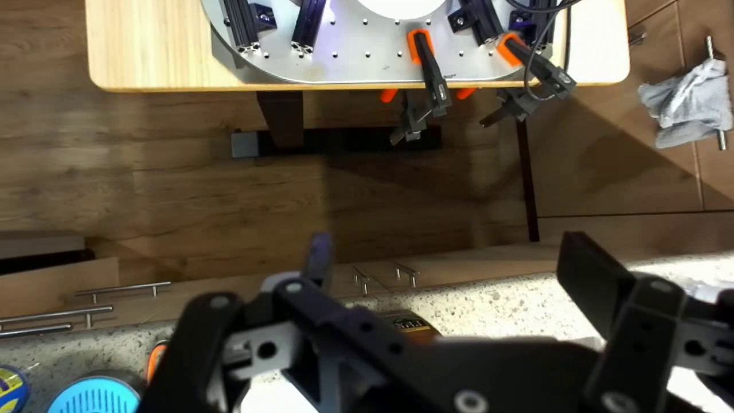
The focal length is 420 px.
From where the camera is, is the wooden table at (x=149, y=52) the more distant one compared to the grey cloth at (x=691, y=103)? Reply YES or NO.
NO
Would the surface at (x=532, y=132) be more than 80 inches from the camera in this shot? Reply YES or NO.
NO
Can you tell me which is farther away, the surface at (x=229, y=197) or the speckled counter at (x=487, y=301)?
That's the surface at (x=229, y=197).
Need depth of the metal plate at (x=355, y=68) from the camera. A rough figure will do.
20 inches from the camera.
Is the surface at (x=607, y=213) nearer the camera than the surface at (x=43, y=33) is? Reply YES or NO.
YES
Find the depth of the surface at (x=191, y=224). A rough figure will do.
Depth: 54 inches.
